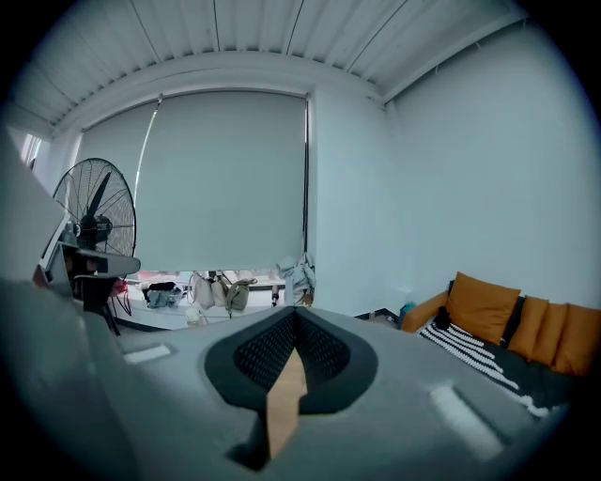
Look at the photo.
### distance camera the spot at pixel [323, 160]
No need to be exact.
44 inches

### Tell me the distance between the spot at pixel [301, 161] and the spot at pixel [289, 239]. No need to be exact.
31 inches

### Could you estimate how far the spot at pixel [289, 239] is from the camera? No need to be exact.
54 inches

